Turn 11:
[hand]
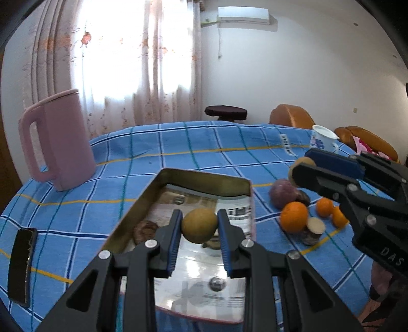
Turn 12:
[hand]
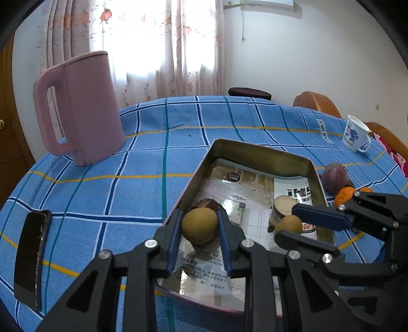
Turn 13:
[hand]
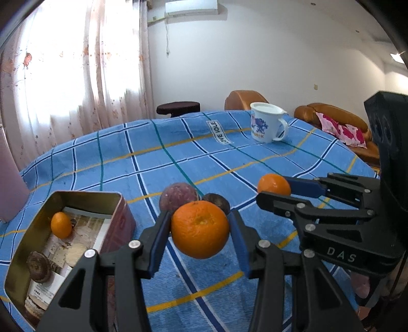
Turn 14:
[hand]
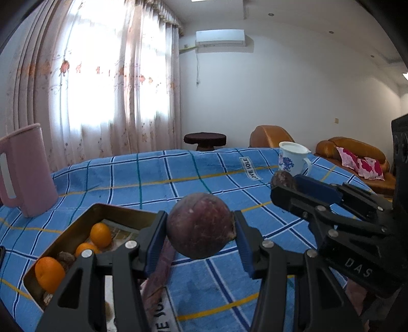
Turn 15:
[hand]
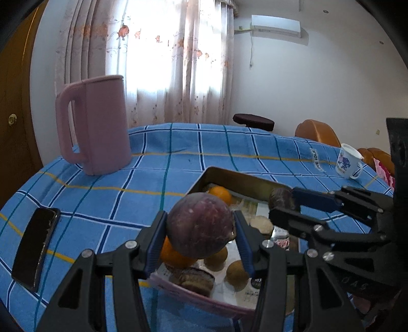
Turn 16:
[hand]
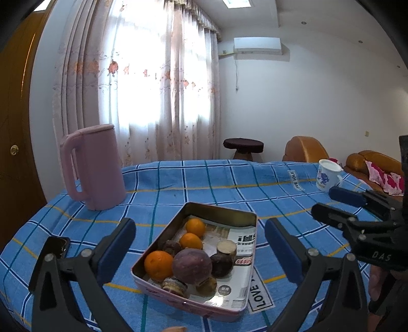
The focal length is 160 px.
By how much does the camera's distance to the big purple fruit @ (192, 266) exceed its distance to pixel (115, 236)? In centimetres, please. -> 7.5 centimeters
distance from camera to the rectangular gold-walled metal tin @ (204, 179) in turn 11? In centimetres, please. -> 25.0 centimeters
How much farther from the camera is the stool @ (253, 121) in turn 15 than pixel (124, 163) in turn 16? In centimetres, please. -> 79.6 centimeters
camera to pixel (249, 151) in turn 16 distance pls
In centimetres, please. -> 207.7 centimeters
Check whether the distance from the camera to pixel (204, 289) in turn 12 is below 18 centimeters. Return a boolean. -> true
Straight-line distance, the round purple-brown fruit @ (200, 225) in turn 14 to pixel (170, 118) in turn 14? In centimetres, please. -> 223.2 centimeters
